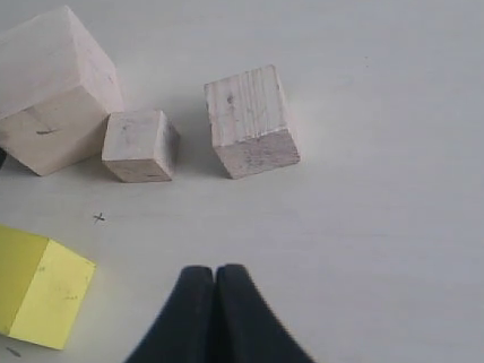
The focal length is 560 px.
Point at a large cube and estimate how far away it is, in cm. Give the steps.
Location: (44, 78)
Endpoints: (14, 28), (75, 160)
Apparent span = √((75 − 14)² + (160 − 28)²) = 145 px
Actual span ≈ 10.7 cm
Distance from the camera = focal length × actual span / apparent span = 560 × 10.7 / 145 = 41.3 cm
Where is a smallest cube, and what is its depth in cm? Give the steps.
Location: (143, 139)
Endpoints: (104, 145), (178, 145)
Apparent span = 178 − 104 = 74 px
Actual span ≈ 5.4 cm
Distance from the camera = focal length × actual span / apparent span = 560 × 5.4 / 74 = 40.9 cm
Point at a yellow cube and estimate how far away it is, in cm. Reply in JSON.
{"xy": [17, 284], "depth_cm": 33.5}
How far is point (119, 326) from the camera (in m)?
0.37
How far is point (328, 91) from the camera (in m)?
0.39
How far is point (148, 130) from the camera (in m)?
0.38
